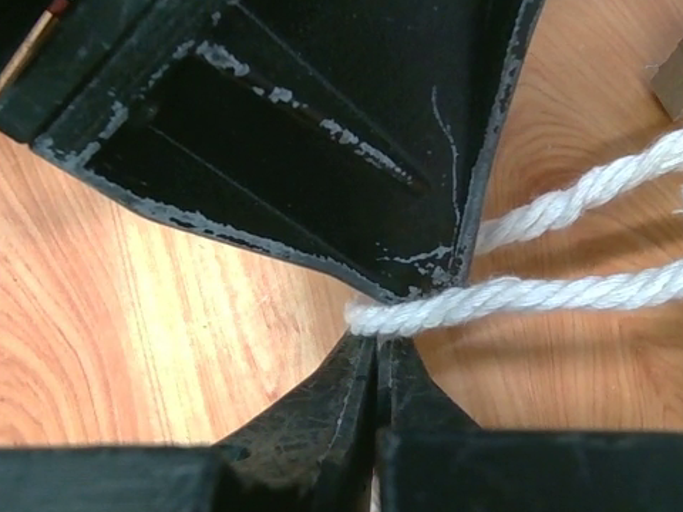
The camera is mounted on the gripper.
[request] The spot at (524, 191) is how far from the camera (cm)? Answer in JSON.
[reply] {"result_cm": 15.7}
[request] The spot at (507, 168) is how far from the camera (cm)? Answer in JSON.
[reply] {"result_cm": 15.9}
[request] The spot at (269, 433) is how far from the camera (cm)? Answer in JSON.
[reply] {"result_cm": 8.5}
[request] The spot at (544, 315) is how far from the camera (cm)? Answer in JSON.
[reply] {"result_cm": 14.9}
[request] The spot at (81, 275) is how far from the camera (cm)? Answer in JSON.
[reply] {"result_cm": 16.6}
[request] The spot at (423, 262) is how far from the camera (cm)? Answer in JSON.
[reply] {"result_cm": 11.5}
